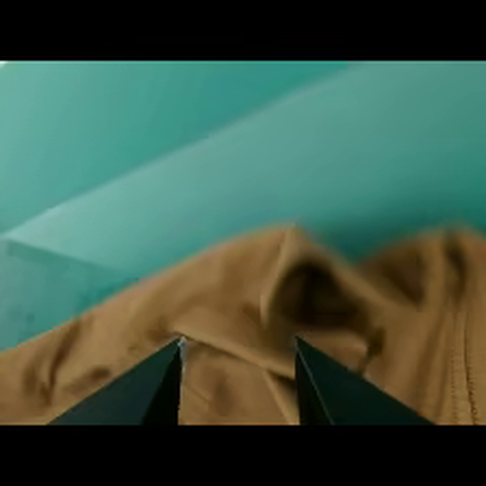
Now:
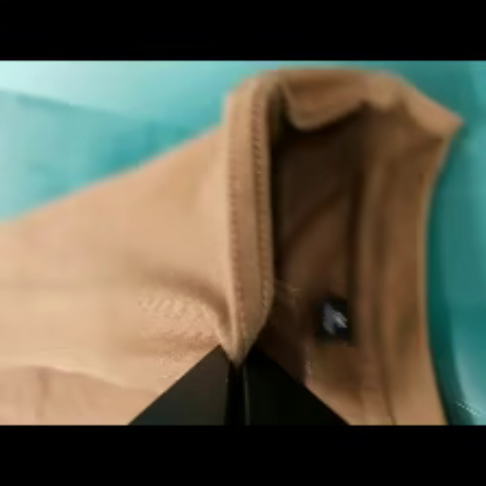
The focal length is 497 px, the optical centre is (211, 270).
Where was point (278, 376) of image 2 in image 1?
on the gripper
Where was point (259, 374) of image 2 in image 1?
on the gripper
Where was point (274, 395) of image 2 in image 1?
on the gripper
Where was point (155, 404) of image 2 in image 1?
on the gripper
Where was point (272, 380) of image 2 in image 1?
on the gripper
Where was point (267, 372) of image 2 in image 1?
on the gripper
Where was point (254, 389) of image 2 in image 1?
on the gripper
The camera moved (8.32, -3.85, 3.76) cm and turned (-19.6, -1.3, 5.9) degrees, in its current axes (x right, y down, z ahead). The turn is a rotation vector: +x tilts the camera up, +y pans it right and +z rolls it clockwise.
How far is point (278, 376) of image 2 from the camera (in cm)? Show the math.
Match in image 1: it moves with the camera, so can't triangulate
Depth by eye ≈ 15.4 cm
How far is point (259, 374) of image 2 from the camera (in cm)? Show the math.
Match in image 1: it moves with the camera, so can't triangulate
Depth by eye ≈ 15.7 cm
